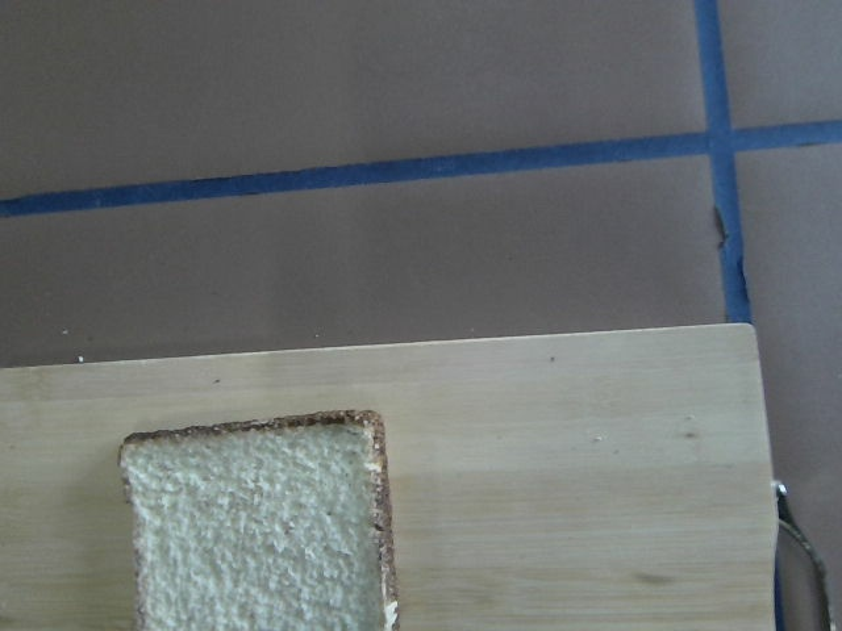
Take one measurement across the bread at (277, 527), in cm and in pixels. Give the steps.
True span ≈ 11.0 cm
Opposite edges: (134, 540), (390, 518)
Apparent span = √((390 − 134)² + (540 − 518)²) = 257 px
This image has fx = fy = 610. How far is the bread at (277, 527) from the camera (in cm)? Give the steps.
Depth = focal length × true span ÷ apparent span = 610 × 11.0 ÷ 257 = 26.1 cm
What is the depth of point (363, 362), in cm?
26.1
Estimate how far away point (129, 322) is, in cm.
28.7
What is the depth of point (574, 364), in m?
0.25
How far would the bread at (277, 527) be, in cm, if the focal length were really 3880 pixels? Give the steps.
Depth = focal length × true span ÷ apparent span = 3880 × 11.0 ÷ 257 = 166.1 cm
